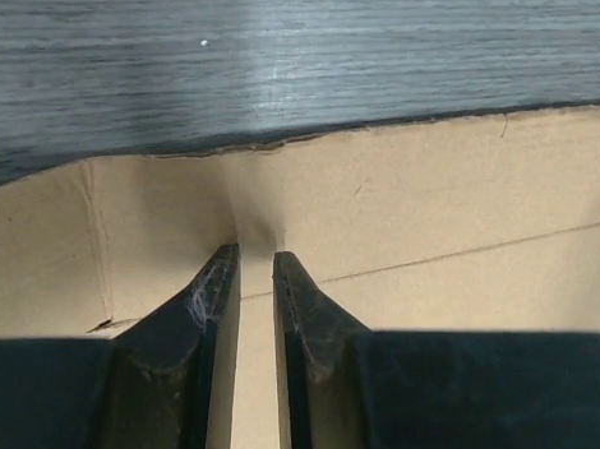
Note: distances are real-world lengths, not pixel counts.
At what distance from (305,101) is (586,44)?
0.094 metres

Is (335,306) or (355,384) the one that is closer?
(355,384)

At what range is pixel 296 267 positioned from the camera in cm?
12.6

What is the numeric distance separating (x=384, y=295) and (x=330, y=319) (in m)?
0.105

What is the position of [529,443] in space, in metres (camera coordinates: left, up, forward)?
(-0.014, -0.013, 0.032)

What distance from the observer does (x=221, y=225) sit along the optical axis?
0.478 ft

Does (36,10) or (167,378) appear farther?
(36,10)

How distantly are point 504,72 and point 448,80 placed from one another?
0.78 inches

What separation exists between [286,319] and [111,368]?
0.057 m

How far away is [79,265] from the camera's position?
136 mm

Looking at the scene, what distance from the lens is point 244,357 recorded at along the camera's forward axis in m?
0.187

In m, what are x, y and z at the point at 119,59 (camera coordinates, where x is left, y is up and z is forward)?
(0.041, 0.037, 0.108)

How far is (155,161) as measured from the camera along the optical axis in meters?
0.126

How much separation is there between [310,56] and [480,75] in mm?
56

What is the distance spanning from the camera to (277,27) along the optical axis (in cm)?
11.8

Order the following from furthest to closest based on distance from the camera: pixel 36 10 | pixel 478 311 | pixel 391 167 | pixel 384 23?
pixel 478 311 > pixel 391 167 > pixel 384 23 > pixel 36 10

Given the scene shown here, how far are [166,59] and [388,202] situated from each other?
8.5cm

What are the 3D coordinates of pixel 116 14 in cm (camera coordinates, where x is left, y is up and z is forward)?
(3.9, 4.5, 10.2)

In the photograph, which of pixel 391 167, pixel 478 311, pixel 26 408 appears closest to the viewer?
pixel 26 408

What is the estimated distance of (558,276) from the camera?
9.00 inches

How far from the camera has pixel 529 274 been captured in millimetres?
219

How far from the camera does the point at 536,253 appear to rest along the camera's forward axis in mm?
212

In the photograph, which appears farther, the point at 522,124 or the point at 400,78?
the point at 522,124
